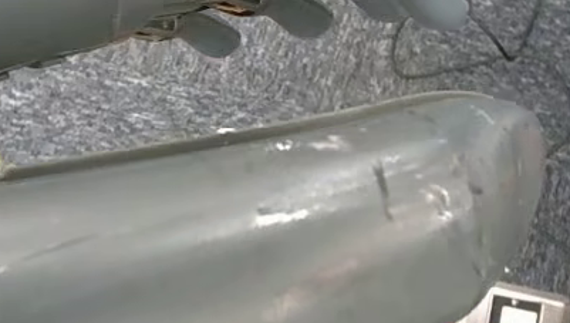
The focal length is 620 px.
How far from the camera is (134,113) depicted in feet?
2.65

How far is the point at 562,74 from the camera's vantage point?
30.68 inches

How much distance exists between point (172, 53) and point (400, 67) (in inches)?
11.72

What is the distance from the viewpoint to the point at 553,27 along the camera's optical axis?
2.587 ft

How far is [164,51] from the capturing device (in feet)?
2.67

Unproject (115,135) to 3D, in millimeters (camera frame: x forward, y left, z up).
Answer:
(804, 219, 33)

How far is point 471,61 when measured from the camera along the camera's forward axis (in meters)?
0.79

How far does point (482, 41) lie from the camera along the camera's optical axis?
2.599 feet

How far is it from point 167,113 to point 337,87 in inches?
8.79

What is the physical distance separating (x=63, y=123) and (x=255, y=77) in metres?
0.26

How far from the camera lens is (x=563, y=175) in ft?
2.49

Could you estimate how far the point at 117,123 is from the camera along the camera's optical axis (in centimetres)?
80.7

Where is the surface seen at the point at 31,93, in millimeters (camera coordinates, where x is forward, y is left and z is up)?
(819, 334, 90)

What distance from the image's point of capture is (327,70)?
79.8 centimetres

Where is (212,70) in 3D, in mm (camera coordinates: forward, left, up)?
(807, 94, 119)
